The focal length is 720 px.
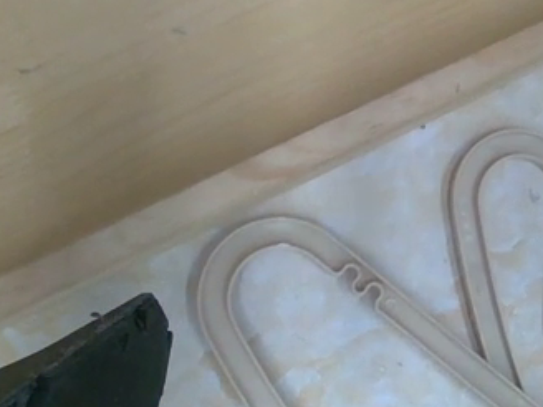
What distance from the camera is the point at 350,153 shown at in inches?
12.62

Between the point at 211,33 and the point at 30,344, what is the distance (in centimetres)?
16.9

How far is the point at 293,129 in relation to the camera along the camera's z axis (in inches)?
14.17

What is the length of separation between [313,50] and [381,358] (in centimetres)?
15.9

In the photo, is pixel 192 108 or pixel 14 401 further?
pixel 192 108

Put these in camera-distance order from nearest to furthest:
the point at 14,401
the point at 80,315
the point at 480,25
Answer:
the point at 14,401 → the point at 80,315 → the point at 480,25

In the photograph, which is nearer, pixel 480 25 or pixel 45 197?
pixel 45 197

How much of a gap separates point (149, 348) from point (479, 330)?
0.823 feet

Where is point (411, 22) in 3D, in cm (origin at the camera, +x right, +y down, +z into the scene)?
(7.4, -9.5, 37.2)

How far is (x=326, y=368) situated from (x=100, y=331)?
0.791 feet

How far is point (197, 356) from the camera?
1.142 feet

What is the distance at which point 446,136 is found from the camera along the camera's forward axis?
0.371m

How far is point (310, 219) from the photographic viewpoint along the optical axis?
360 millimetres

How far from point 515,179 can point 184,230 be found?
0.180 metres

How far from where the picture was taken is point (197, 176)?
1.159 ft

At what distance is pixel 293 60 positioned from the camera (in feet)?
1.194

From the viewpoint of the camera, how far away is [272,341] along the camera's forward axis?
1.155 feet

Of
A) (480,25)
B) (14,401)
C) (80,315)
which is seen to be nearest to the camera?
(14,401)

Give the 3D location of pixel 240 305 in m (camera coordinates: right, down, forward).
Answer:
(-0.014, 0.050, 0.353)

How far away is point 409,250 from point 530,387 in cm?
9.8

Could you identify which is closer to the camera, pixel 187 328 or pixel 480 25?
pixel 187 328

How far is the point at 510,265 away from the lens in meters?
0.367

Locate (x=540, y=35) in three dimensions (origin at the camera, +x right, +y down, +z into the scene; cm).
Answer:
(12.9, -8.1, 33.0)
